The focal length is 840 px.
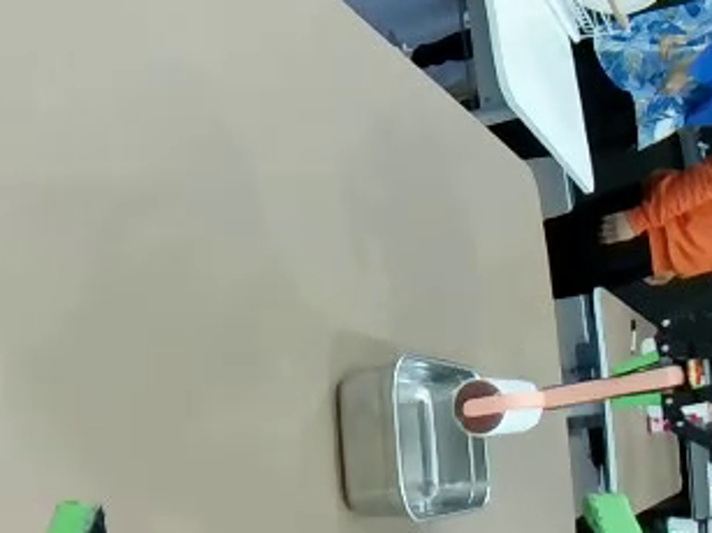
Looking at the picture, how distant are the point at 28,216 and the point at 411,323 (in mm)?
443

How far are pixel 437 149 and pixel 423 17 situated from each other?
108.60 inches

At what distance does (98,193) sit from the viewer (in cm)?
45.0

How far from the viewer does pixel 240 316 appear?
54.8cm

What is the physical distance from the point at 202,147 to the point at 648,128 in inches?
78.33

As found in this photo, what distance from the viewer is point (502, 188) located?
43.99 inches

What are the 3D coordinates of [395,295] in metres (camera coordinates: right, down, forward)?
(0.036, 0.026, 0.759)

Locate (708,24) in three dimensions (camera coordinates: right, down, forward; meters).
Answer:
(0.962, -0.662, 2.097)

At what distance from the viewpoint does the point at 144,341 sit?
1.517 ft

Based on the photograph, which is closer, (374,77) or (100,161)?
(100,161)

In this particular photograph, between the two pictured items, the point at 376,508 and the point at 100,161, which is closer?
the point at 100,161

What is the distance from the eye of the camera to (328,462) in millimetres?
607

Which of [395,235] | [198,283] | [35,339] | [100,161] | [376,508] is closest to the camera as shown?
[35,339]

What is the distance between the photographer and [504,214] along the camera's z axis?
1.097 metres

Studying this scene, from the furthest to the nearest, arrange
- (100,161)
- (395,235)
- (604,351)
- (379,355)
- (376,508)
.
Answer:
(604,351), (395,235), (379,355), (376,508), (100,161)

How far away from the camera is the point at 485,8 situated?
4.429ft

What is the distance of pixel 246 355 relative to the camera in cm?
54.4

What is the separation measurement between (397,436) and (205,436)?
0.160 meters

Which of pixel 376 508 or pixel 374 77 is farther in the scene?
pixel 374 77

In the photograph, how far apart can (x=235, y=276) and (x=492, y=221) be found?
567 mm

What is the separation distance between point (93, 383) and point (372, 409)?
0.239 metres

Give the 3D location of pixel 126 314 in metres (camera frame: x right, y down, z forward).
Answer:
(-0.127, 0.026, 0.454)

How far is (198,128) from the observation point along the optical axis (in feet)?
1.780
